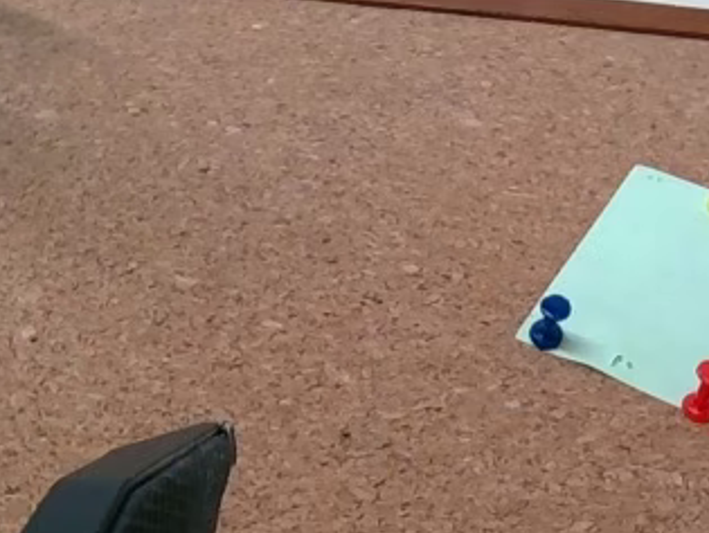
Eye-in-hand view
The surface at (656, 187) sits 23 centimetres from the camera.
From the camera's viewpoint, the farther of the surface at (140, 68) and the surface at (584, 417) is the surface at (140, 68).
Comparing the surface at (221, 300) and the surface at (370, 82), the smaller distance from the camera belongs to the surface at (221, 300).
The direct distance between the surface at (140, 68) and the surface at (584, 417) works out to 18 centimetres.
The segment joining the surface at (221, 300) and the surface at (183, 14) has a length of 14 centimetres.
